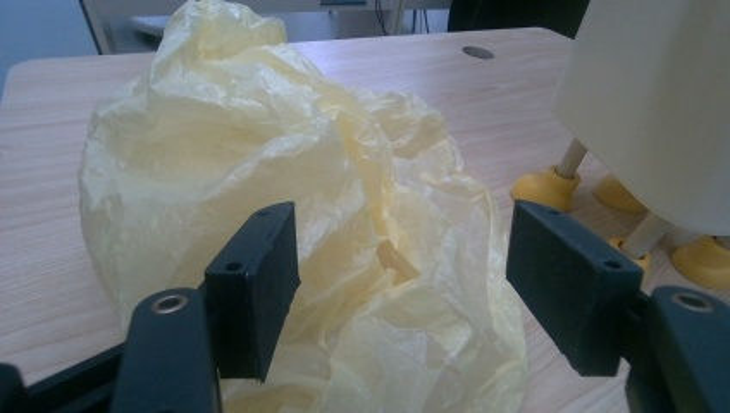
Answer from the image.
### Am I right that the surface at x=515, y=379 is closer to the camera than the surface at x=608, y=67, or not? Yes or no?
Yes.

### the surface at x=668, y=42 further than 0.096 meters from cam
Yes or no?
Yes.

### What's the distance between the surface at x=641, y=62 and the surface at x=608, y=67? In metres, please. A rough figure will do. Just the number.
0.02

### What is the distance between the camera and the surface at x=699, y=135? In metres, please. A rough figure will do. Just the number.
0.17

